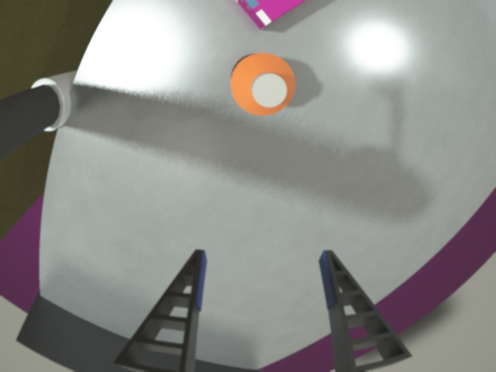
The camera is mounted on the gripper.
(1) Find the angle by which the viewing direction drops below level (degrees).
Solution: 59
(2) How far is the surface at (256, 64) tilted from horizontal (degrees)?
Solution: 54
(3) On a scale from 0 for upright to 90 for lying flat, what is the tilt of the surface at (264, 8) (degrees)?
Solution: 90
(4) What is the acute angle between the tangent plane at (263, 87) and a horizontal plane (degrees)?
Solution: 0
